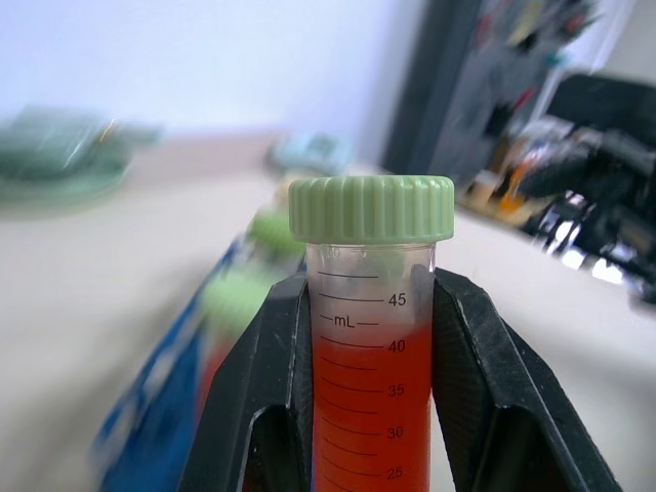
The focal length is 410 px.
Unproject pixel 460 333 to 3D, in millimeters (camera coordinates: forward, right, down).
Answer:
(70, 23, 15)

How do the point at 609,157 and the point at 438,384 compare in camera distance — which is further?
the point at 609,157

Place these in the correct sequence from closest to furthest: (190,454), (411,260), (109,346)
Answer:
(190,454)
(411,260)
(109,346)

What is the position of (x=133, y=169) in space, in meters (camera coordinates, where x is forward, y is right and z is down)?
(0.538, -0.258, -0.106)

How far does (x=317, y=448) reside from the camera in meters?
0.092

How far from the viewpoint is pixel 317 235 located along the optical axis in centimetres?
7.6

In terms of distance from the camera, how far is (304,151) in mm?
675

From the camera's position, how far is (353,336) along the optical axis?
0.264 ft

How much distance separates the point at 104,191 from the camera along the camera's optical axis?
445 mm

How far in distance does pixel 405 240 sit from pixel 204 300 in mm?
102

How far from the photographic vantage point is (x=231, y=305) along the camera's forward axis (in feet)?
0.500

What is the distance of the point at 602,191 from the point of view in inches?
9.10

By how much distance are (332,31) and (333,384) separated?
3.052 feet

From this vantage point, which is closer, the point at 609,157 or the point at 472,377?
the point at 472,377

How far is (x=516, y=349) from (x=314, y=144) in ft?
2.271

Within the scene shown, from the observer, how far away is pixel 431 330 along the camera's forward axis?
3.37 inches

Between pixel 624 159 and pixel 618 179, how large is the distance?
12mm

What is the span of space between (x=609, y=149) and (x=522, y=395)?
221mm

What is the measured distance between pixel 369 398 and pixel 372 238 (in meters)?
0.033

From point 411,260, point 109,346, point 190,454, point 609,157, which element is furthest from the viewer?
point 109,346

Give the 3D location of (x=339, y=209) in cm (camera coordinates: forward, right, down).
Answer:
(7.3, 0.2, -0.7)

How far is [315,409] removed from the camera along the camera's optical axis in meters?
0.091

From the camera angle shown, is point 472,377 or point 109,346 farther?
point 109,346
